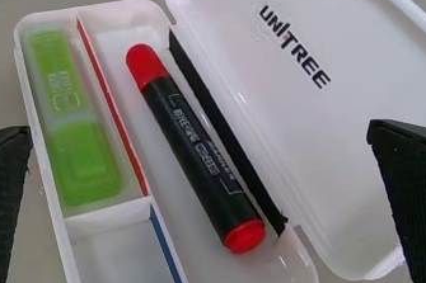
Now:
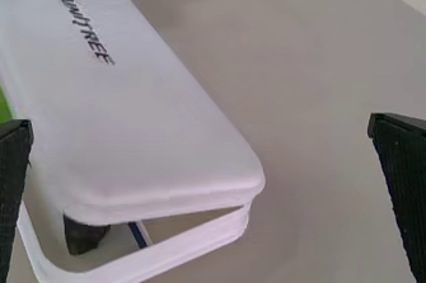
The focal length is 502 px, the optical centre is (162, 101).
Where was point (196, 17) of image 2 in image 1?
hidden
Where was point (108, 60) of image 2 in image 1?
moved
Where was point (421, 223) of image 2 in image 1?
on the gripper
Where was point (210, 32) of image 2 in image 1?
hidden
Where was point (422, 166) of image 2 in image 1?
on the gripper
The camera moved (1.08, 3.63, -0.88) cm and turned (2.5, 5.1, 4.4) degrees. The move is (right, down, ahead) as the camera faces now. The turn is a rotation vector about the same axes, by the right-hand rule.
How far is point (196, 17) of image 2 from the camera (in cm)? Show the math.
Same point in image 1: hidden, so can't triangulate
Depth ≈ 31.5 cm
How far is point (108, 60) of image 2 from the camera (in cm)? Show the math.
Same point in image 1: it moved, so can't triangulate
Depth ≈ 21.3 cm
